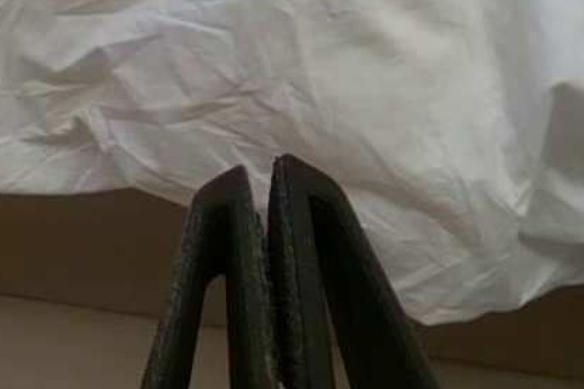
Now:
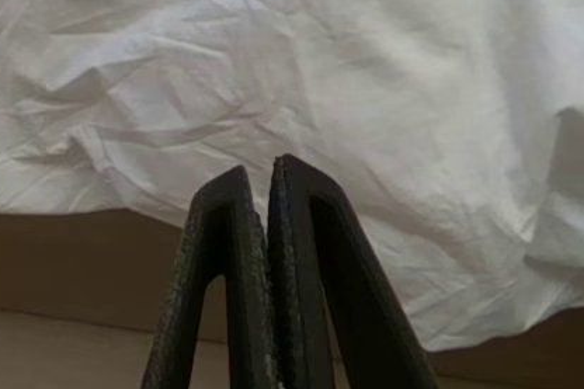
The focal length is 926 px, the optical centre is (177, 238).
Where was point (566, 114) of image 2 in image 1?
[559, 90]
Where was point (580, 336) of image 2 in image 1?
[577, 317]
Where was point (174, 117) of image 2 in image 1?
[177, 95]
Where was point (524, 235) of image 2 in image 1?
[519, 209]
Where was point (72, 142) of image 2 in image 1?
[77, 122]
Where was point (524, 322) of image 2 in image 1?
[519, 297]
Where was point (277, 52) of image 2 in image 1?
[278, 30]
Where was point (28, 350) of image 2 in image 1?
[33, 334]
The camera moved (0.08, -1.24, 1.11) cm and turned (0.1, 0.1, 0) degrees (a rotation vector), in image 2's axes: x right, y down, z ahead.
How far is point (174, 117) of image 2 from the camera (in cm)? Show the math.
Match in image 1: (177, 95)
Lens distortion: small
Without the rotation = (177, 95) rotated by (-0.1, -0.1, 0) degrees = (175, 97)
Shift in y = 97 - 117 = -20 px
Pixels from centre = 97 - 238 = -141 px
Depth = (focal length * move down - pixels from centre * move ahead) / shift = (926 * (-1.24) - (-141) * 1.11) / (-20) = (-1148.24 - (-156.51)) / (-20) = -991.73 / (-20) = 49.6 cm
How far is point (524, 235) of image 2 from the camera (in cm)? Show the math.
Match in image 1: (519, 209)
Lens distortion: small
Without the rotation = (519, 209) rotated by (-0.1, -0.1, 0) degrees = (517, 211)
Shift in y = 211 - 235 = -24 px
Pixels from centre = 211 - 238 = -27 px
Depth = (focal length * move down - pixels from centre * move ahead) / shift = (926 * (-1.24) - (-27) * 1.11) / (-24) = (-1148.24 - (-29.97)) / (-24) = -1118.27 / (-24) = 46.6 cm
